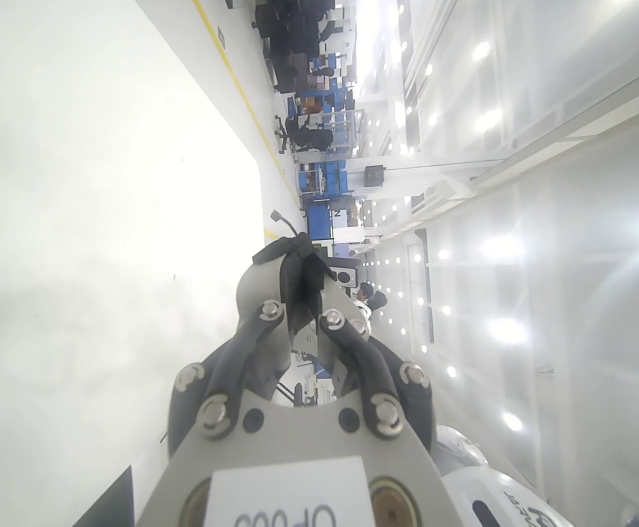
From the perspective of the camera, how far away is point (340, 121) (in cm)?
543.6

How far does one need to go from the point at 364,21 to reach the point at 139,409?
7615 millimetres

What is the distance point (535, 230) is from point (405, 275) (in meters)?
3.273

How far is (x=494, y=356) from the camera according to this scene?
4.502 meters

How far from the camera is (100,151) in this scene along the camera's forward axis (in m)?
0.247

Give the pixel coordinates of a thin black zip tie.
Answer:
(276, 216)

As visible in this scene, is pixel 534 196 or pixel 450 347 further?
pixel 450 347

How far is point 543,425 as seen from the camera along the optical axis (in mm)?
3718

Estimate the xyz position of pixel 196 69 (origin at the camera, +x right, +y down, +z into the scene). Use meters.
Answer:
(-0.823, -1.439, 1.658)

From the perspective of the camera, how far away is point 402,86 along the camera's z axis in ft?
19.045

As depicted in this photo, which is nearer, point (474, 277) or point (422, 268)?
point (474, 277)

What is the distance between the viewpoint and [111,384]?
24.4 centimetres

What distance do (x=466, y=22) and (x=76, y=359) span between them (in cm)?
732.8

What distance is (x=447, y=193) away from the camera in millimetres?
5404

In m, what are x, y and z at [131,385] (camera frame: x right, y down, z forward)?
(-0.212, 0.148, 0.267)

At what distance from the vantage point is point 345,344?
0.083 m

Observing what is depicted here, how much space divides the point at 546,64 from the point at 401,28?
359.3 cm

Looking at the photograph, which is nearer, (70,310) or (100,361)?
(70,310)
